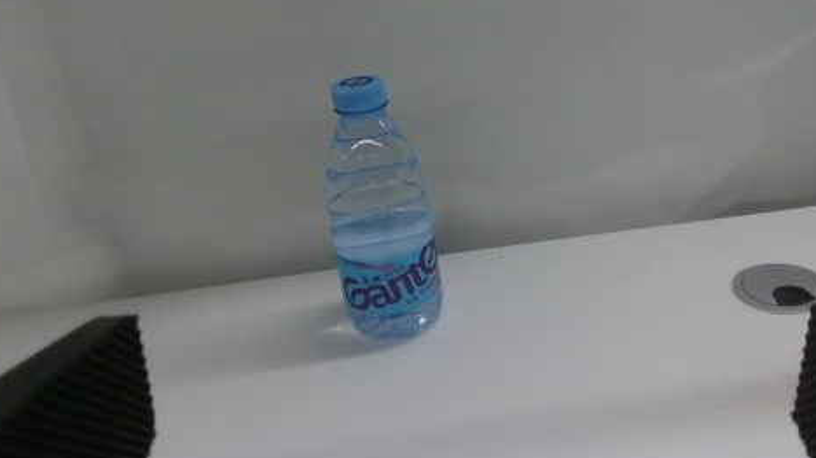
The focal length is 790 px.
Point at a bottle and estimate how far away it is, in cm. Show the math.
Position in the image: (381, 215)
Opposite edges: (360, 76), (398, 339)
Size in pixels = √((398 − 360)² + (339 − 76)²) = 266 px
True size ≈ 16.9 cm
Depth = focal length × true size ÷ size in pixels = 790 × 16.9 ÷ 266 = 50.2 cm
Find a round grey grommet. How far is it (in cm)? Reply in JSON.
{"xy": [781, 289], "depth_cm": 50.2}
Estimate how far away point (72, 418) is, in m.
0.098
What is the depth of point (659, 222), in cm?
64.9
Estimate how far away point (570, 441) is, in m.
0.403
